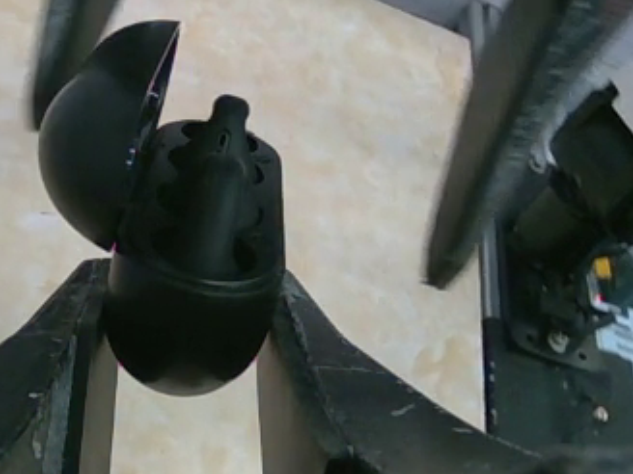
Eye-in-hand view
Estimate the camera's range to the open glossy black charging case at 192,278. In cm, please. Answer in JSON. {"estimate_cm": 10.7}
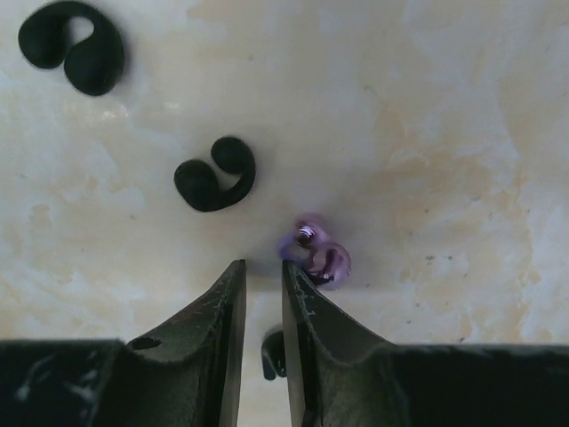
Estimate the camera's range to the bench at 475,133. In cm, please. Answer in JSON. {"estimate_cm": 12.9}
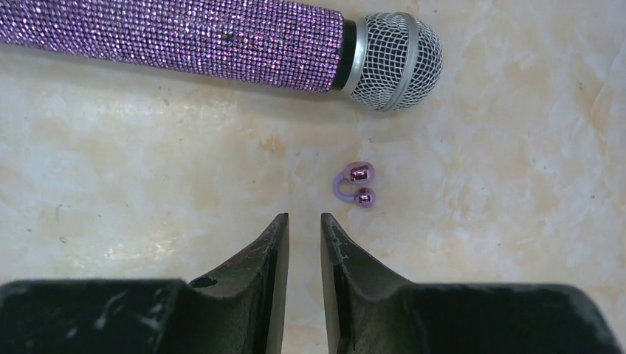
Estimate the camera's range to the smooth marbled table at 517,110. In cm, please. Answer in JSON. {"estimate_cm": 22.5}
